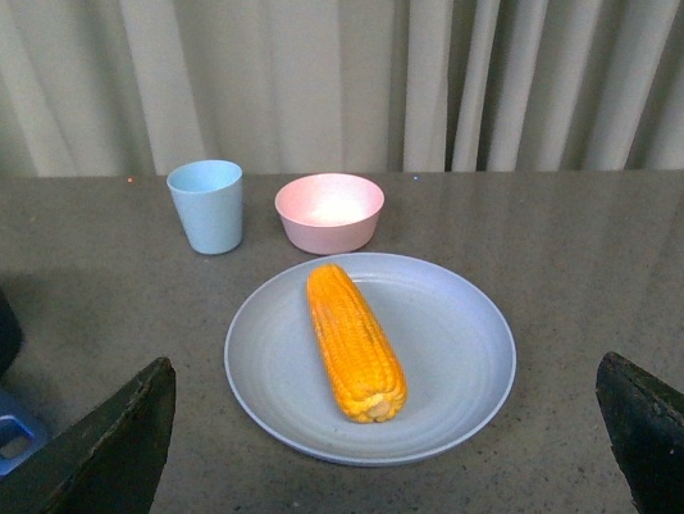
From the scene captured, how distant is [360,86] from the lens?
0.671 metres

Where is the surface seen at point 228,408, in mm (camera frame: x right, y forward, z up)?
(-85, 382, -113)

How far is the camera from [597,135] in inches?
28.22

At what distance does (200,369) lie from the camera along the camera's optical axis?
0.417 metres

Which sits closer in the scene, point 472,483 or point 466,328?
point 472,483

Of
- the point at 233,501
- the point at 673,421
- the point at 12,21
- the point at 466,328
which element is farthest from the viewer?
the point at 12,21

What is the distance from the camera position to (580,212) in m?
0.635

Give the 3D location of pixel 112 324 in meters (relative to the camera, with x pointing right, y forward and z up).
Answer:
(-0.211, 0.465, -0.062)

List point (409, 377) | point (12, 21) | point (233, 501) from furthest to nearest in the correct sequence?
point (12, 21), point (409, 377), point (233, 501)

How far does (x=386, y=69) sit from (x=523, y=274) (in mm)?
327

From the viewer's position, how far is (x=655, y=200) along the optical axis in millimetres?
660

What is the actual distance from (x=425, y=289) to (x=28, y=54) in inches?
22.44

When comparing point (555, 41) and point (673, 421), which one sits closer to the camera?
point (673, 421)

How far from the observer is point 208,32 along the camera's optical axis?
639 millimetres

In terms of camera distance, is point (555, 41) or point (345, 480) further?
point (555, 41)

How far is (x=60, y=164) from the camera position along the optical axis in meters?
0.731

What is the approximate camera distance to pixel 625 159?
0.724 m

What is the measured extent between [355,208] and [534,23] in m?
0.309

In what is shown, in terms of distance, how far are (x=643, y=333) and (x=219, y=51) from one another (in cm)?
57.9

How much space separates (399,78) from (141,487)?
2.175ft

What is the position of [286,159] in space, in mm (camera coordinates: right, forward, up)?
(-79, 725, 138)

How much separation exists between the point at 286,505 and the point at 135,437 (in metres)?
0.269

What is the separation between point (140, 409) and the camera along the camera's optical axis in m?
0.083
